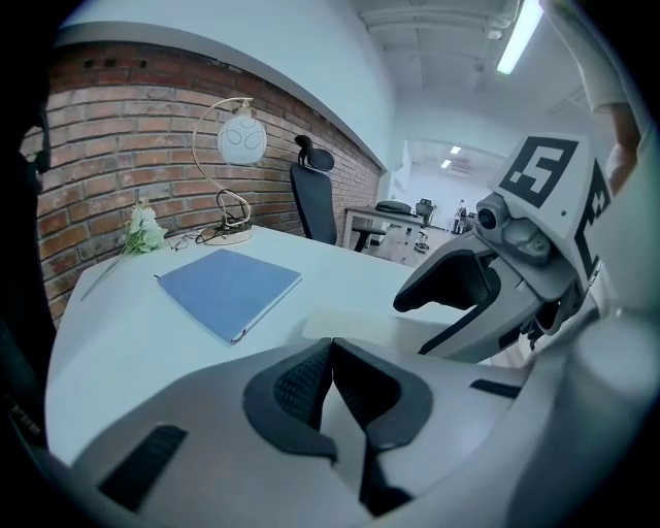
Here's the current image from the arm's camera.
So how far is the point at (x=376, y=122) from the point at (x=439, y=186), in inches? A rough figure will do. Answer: 144 inches
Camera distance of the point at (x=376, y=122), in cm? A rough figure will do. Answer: 143 centimetres
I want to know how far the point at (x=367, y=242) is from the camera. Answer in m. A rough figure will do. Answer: 2.92 metres
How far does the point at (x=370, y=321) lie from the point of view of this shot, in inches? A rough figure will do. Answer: 7 inches
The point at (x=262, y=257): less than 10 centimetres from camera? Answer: no
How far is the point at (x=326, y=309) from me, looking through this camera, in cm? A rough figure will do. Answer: 20 centimetres
